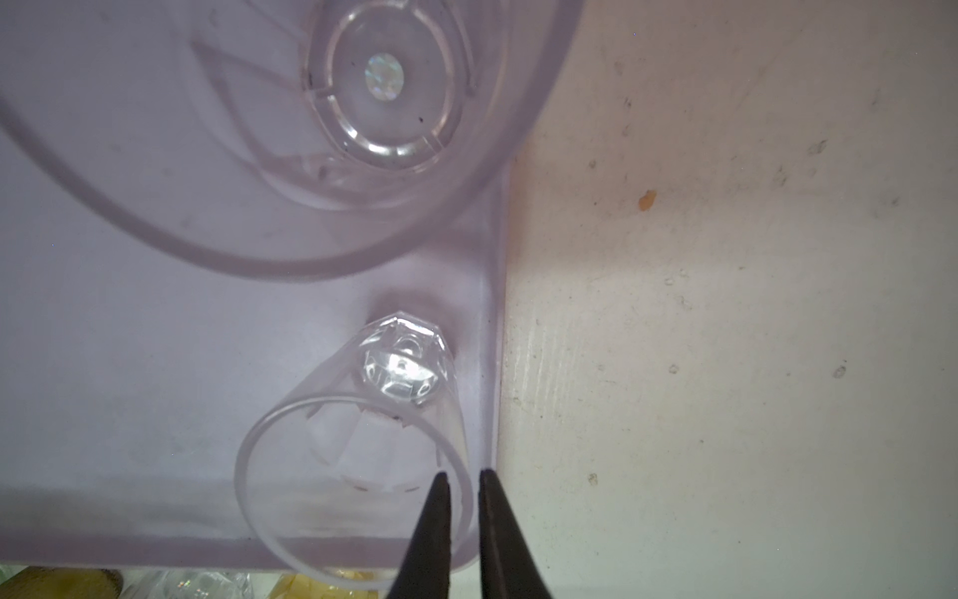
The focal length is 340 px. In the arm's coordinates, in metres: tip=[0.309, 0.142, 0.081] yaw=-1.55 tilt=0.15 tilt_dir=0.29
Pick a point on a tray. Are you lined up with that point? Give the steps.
Tray: at (130, 363)
Going straight down, the gripper lands at: (462, 366)
Gap right in the picture ≈ -0.158 m
Gap up in the picture ≈ 0.000 m
Picture right, in the arm's axes = (cos(yaw), sin(yaw)) = (cos(-1.55), sin(-1.55)) = (0.021, -1.000)
Picture up, in the arm's axes = (-sin(yaw), cos(yaw)) = (1.000, 0.021)
Move = gap right × picture right + gap up × picture up = -0.158 × (0.021, -1.000) + 0.000 × (1.000, 0.021) = (-0.003, 0.158) m
Target = tip + move = (0.309, 0.142) + (-0.003, 0.158) = (0.306, 0.300) m
Length of the move = √((-0.003)² + 0.158²) = 0.158 m
Lined up (within 0.02 m)? 0.158 ≥ 0.02, so no
